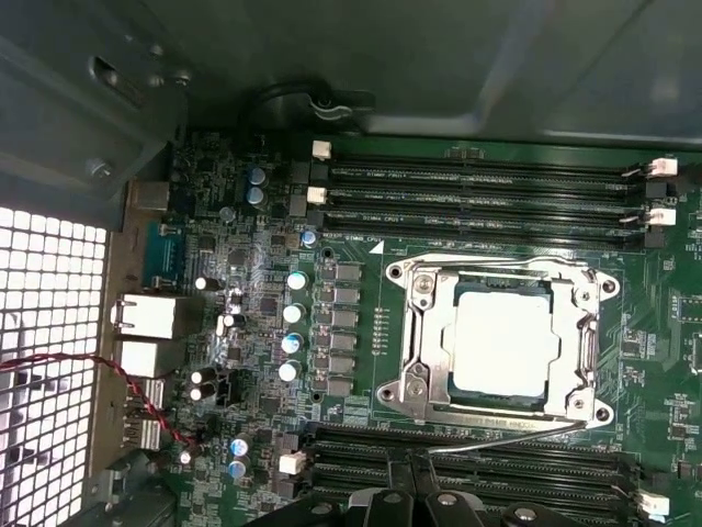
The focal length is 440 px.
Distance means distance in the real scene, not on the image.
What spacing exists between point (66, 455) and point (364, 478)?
11.9 centimetres

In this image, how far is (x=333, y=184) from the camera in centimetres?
20.1

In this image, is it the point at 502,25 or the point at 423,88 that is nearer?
the point at 502,25

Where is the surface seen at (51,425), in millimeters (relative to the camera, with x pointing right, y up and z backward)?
(-107, -56, -154)

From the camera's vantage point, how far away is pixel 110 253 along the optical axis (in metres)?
0.177

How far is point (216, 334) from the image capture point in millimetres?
206

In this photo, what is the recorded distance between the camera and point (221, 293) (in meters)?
0.207

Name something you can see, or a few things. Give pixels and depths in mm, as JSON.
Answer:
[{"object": "cpu cover", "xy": [423, 328], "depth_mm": 192}, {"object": "green board", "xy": [362, 361], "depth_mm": 199}]

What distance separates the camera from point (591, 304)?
7.36 inches

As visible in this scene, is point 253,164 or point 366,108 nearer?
point 366,108

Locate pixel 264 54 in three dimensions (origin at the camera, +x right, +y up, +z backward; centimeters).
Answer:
(-2.9, 7.2, -14.7)

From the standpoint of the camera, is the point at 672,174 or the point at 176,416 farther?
the point at 176,416

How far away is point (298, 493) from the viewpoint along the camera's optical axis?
0.187 metres

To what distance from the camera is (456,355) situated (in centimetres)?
18.8

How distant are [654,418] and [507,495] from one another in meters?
0.072

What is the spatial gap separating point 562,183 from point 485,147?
0.123 ft

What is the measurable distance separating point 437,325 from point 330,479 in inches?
3.28

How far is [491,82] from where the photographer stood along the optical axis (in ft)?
0.503
